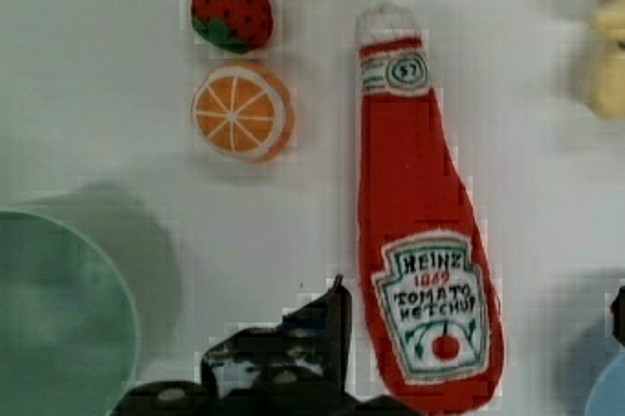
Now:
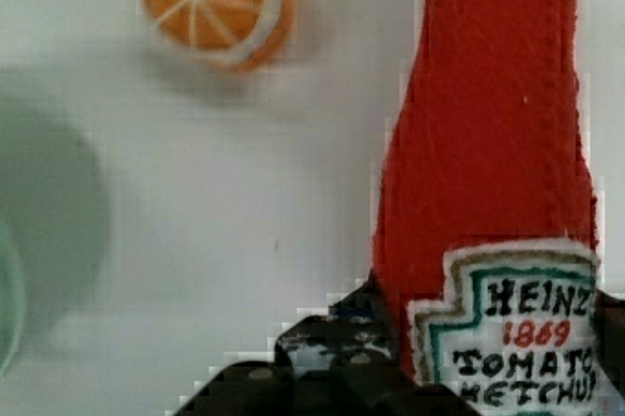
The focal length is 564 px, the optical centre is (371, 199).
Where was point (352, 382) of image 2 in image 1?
on the gripper
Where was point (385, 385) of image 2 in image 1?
on the gripper
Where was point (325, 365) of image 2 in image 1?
on the gripper
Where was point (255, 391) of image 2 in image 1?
on the gripper
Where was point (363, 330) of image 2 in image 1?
on the gripper
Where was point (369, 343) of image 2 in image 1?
on the gripper
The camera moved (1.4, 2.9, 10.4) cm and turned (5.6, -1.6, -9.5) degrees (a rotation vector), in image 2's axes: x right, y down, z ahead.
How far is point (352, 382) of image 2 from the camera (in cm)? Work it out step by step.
In image 1: it moves with the camera, so can't triangulate
Depth ≈ 10.1 cm
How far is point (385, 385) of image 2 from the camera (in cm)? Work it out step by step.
In image 1: it moves with the camera, so can't triangulate
Depth ≈ 9.8 cm
